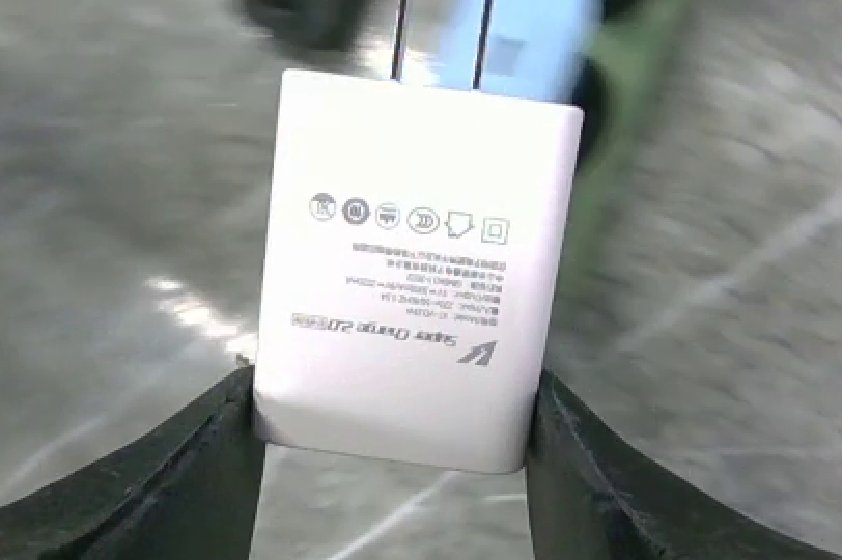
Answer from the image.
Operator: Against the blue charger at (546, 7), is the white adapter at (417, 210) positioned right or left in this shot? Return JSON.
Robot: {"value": "left"}
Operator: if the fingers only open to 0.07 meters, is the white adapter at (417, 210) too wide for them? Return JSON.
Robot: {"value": false}
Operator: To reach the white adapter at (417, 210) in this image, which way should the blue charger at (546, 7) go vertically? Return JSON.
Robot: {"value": "down"}
